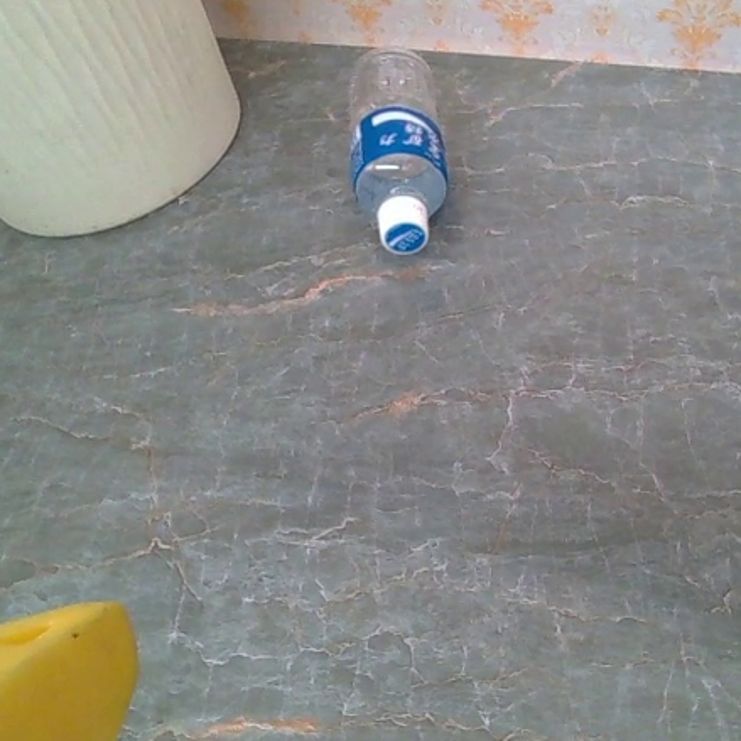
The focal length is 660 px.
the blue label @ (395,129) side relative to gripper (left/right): left
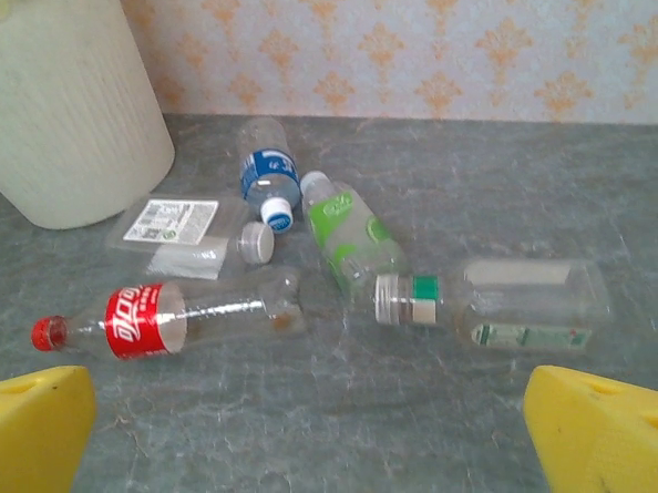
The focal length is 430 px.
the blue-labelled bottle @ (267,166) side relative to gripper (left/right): left
